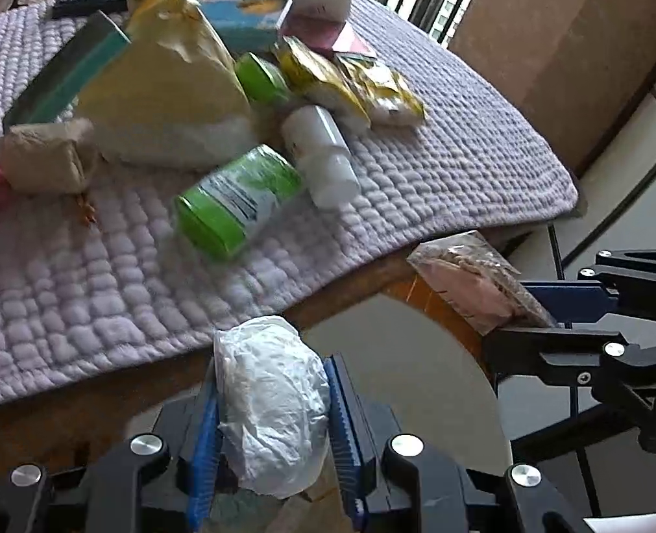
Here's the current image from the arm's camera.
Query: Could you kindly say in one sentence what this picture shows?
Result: The picture shows two black robotic grippers holding wrapped items beside a table with assorted packages on it.
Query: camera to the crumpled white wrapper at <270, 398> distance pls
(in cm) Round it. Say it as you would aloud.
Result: Nine centimetres
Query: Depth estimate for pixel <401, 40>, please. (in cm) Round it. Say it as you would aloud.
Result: Forty-one centimetres
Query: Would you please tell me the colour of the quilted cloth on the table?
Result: The quilted cloth is a pale greyish lavender.
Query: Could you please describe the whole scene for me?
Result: A table covered with a pale quilted cloth holds a cluttered group of packets, boxes and small containers. In front of it, a gripper with blue-lined jaws holds a crumpled white bundle, while another gripper at the right holds a clear plastic packet with something pinkish inside.
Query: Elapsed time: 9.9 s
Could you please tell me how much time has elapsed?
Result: 9.9 seconds
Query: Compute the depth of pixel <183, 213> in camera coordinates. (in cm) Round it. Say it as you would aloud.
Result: Sixteen centimetres
